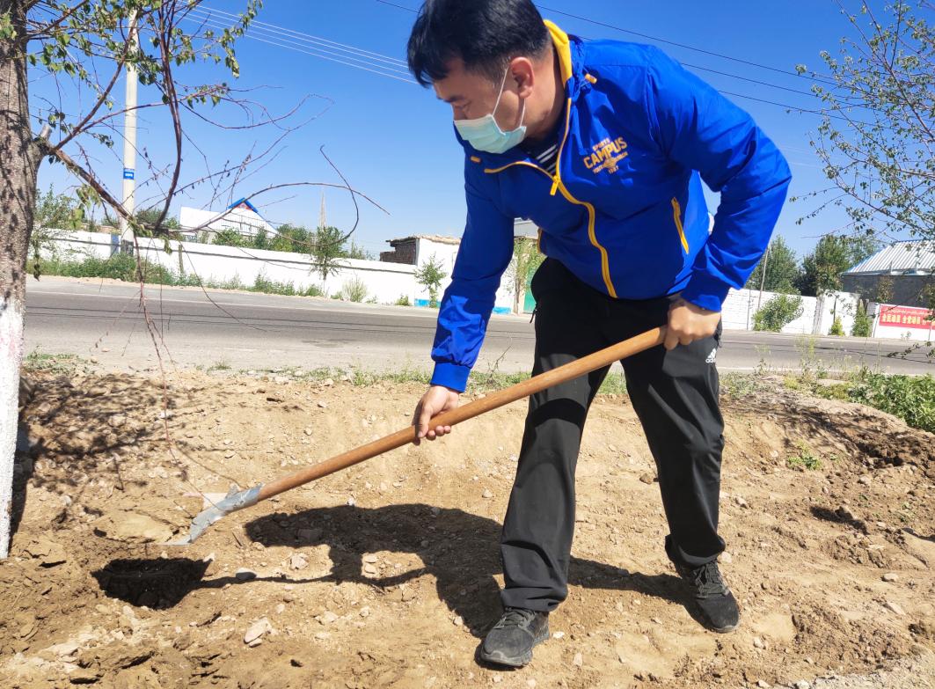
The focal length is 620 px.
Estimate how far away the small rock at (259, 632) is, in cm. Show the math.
Edges: (267, 619), (246, 644)
Real size ~ 11.4 cm
Size in the image = sqrt((267 - 246)**2 + (644 - 619)**2) = 33 px
Distance from the camera = focal length * real size / size in the image = 620 * 11.4 / 33 = 214.2 cm
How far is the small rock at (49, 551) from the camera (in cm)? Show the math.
Edges: (27, 552), (66, 552)
Real size ~ 15.9 cm
Size in the image = 66 - 27 = 39 px
Distance from the camera = focal length * real size / size in the image = 620 * 15.9 / 39 = 252.8 cm
